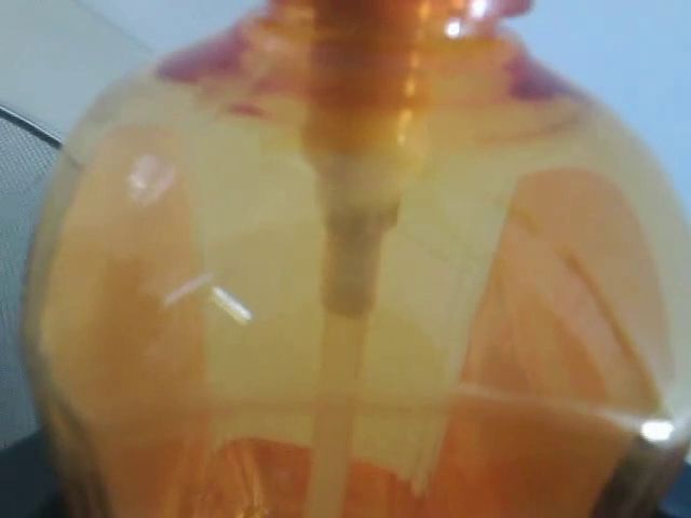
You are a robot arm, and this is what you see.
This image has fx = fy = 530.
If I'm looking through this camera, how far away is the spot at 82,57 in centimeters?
46.5
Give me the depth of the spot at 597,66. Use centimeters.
41.5
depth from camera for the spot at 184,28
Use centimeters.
50.5
